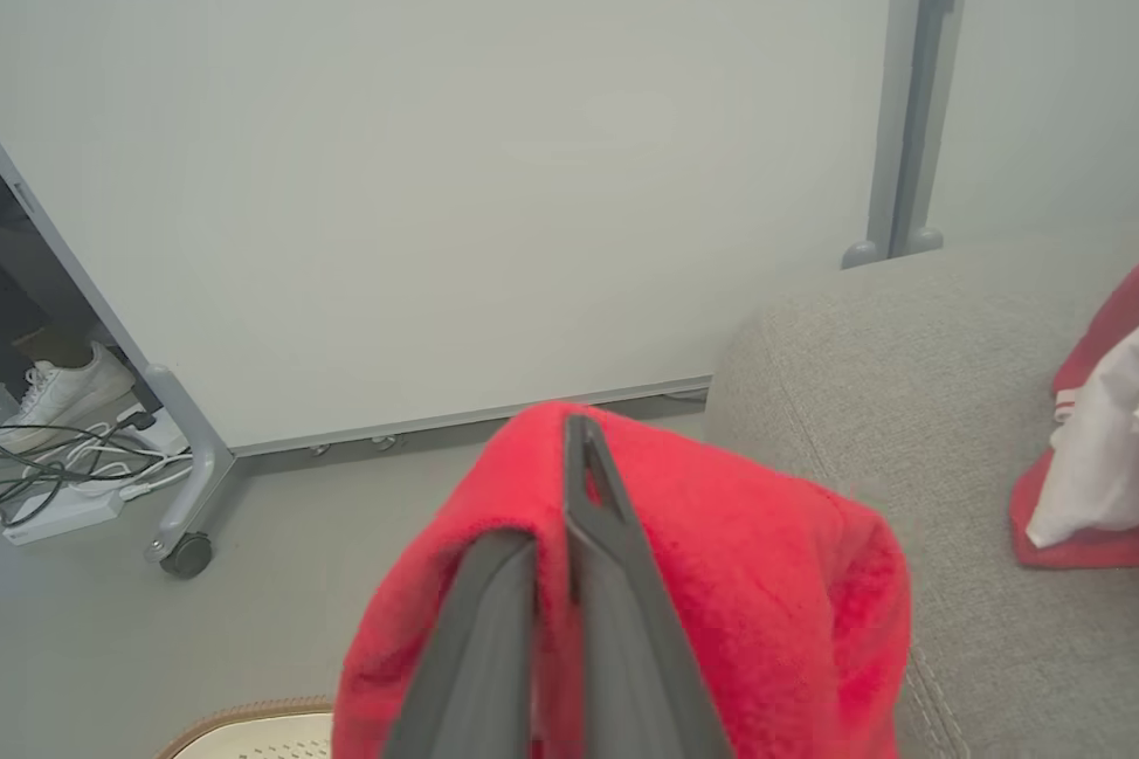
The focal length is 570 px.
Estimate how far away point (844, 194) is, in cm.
66.0
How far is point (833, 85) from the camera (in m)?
0.592
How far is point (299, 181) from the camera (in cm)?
65.2
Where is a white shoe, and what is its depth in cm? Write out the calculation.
Pixel: (69, 392)
Edges: (35, 362), (71, 420)
Span in pixels = √((71 − 35)² + (420 − 362)²) = 68 px
True span ≈ 14.2 cm
Distance = focal length × true span / span in pixels = 570 × 14.2 / 68 = 119.0 cm
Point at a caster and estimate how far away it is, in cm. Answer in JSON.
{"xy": [190, 558], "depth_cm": 79.7}
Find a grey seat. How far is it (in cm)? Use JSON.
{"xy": [881, 386], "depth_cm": 31.7}
